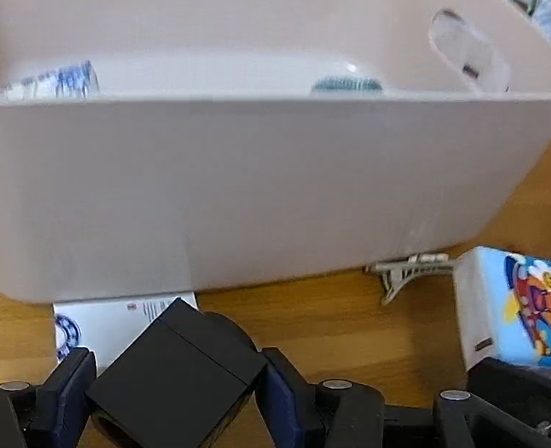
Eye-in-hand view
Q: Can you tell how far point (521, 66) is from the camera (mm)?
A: 270 millimeters.
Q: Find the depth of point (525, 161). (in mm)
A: 234 millimeters.
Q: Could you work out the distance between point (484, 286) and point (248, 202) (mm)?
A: 91 millimeters.
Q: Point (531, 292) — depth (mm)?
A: 191 millimeters.
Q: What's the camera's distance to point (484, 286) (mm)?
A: 188 millimeters.
